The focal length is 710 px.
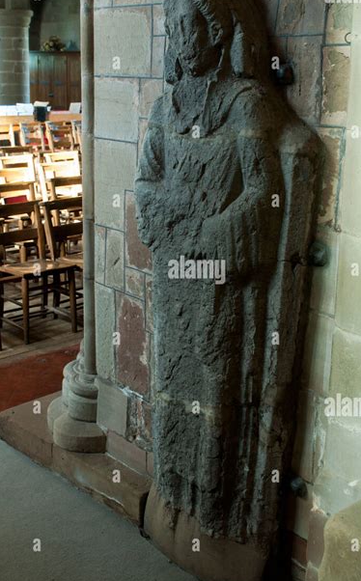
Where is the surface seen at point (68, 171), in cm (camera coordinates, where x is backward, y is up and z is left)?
(-582, 98, 92)

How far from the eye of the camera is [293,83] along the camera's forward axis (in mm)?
1976

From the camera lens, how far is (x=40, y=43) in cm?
1855

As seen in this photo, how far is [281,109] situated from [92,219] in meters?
1.11

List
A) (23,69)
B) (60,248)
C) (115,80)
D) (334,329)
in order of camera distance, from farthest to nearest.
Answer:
(23,69), (60,248), (115,80), (334,329)

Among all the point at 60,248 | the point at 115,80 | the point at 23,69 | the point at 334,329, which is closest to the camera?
the point at 334,329

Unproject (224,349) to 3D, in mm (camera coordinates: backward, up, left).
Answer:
(-2125, -179, -133)

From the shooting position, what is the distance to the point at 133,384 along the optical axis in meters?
2.74

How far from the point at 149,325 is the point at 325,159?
0.98m

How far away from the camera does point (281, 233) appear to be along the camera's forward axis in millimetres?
1997

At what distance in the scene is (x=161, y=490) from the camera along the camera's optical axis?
2.45 metres

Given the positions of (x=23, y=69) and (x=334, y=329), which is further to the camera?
(x=23, y=69)

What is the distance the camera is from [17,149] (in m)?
7.22

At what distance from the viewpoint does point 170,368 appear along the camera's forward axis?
2299mm

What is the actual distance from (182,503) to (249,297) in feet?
2.62

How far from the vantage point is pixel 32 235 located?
15.6 ft

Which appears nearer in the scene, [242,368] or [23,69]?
[242,368]

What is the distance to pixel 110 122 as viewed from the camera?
8.57ft

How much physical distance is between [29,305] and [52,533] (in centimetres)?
251

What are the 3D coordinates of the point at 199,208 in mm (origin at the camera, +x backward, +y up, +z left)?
(-2087, 241, -56)

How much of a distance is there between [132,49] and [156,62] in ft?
0.46

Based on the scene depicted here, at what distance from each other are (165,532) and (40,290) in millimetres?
3712
